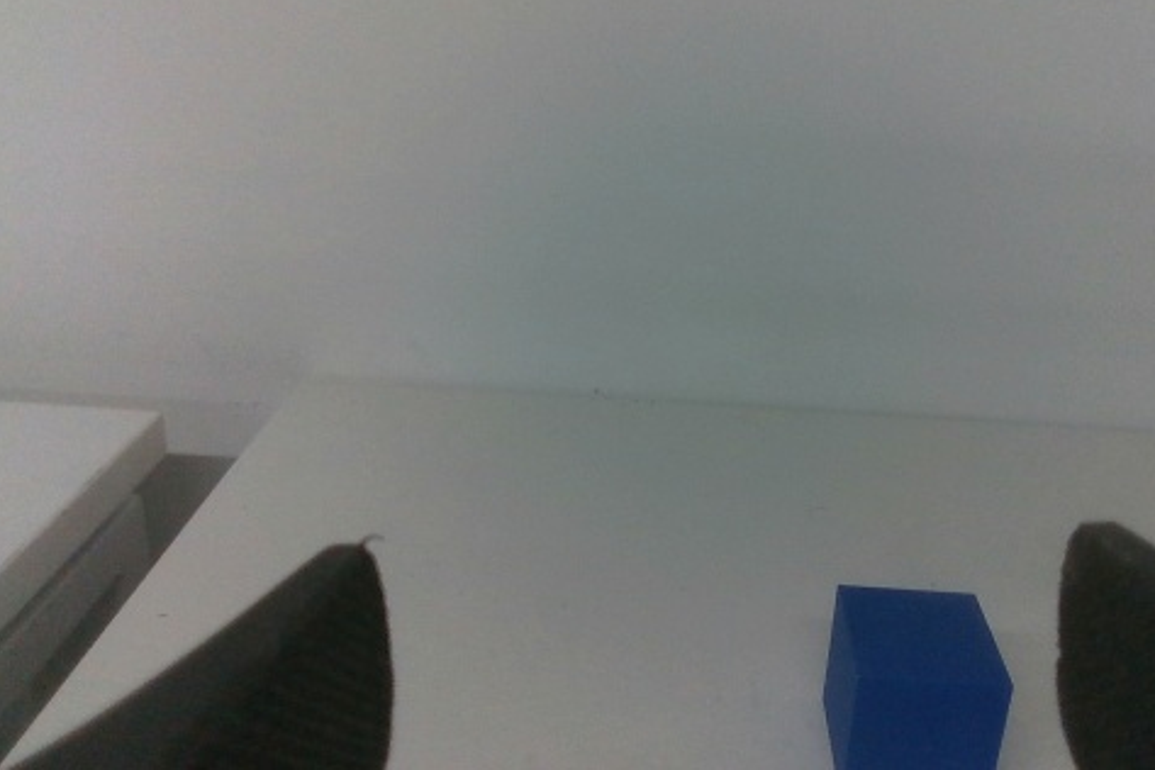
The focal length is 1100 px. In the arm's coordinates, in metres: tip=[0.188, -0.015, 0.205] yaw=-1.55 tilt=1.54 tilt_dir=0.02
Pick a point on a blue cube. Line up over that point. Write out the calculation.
Blue cube: pixel (917, 693)
Going straight down, the gripper lands: below the picture
Gap right in the picture: about 0.088 m
Gap up in the picture: about 0.181 m
Picture right, in the arm's axes = (cos(yaw), sin(yaw)) = (cos(-1.55), sin(-1.55)) = (0.021, -1.000)
Picture up, in the arm's axes = (-sin(yaw), cos(yaw)) = (1.000, 0.021)
Move = gap right * picture right + gap up * picture up = 0.088 * (0.021, -1.000) + 0.181 * (1.000, 0.021) = (0.183, -0.084) m
Target = tip + move = (0.188, -0.015) + (0.183, -0.084) = (0.371, -0.099) m
Length of the move = sqrt(0.183^2 + (-0.084)^2) = 0.201 m
Already lined up (within 0.02 m)? 0.201 >= 0.02, so no
